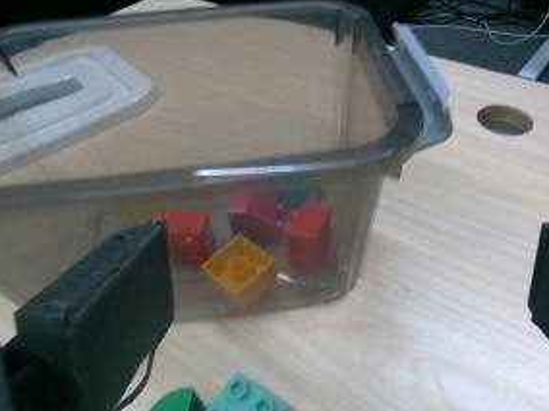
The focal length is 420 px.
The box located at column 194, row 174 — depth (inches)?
About 6.1 inches from the camera.
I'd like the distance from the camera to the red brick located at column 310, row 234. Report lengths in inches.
It's 7.7 inches away.
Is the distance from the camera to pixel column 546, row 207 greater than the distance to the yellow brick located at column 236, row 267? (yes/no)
yes
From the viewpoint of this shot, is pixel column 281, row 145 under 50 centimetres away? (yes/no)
yes
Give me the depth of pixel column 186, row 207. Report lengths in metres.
It's about 0.171 metres away.
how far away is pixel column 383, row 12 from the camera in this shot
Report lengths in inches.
Depth: 69.9 inches.
